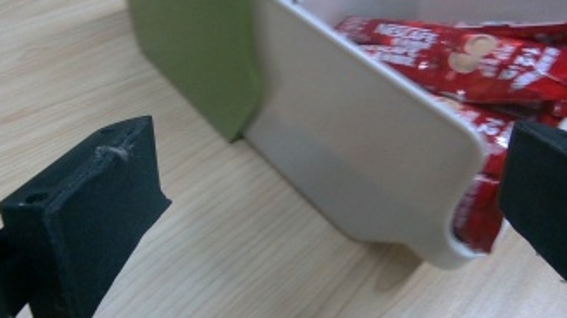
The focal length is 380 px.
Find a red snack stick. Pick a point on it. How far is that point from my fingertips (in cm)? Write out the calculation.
Where the fingertips would meet: at (325, 147), depth ~ 11.4 cm
Red snack stick: at (477, 215), depth ~ 13.0 cm
Forward = object depth - fingertip depth = 13.0 - 11.4 = 1.6 cm
Right of the fingertips ~ 5.5 cm
Down from the fingertips ~ 2.5 cm
Total distance = sqrt(forward**2 + right**2 + down**2) = sqrt(1.6**2 + 5.5**2 + 2.5**2) = 6.2 cm
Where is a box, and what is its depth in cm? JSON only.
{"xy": [375, 152], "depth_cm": 14.2}
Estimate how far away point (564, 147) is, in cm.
6.8
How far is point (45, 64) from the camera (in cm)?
27.3
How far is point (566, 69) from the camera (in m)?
0.169
